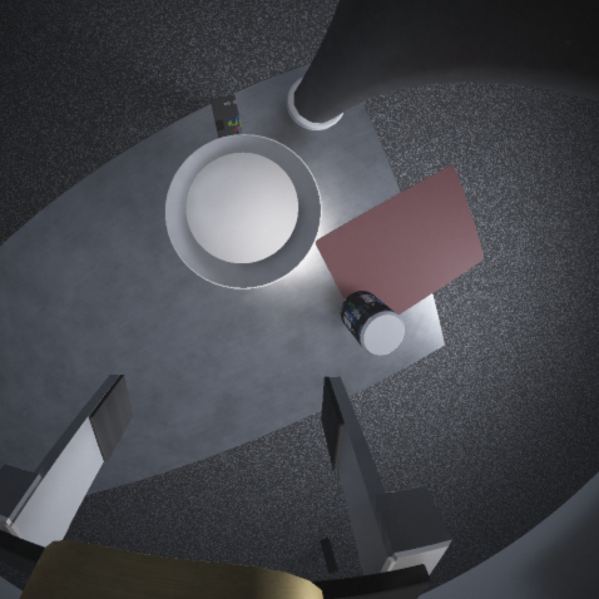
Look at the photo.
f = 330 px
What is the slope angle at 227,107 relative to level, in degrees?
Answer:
0
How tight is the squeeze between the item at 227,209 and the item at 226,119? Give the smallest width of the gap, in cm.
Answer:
1.5
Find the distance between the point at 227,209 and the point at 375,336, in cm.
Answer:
29.4
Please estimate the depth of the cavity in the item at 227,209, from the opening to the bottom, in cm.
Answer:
10.5
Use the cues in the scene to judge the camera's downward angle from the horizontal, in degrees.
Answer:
68
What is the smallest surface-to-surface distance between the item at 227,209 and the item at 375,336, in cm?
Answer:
13.3
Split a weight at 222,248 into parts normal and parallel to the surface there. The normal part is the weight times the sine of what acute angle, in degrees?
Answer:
90
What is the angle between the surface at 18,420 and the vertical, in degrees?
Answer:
90
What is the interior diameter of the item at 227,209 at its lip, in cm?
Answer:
19.4
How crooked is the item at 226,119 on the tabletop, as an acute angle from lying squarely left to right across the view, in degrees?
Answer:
80
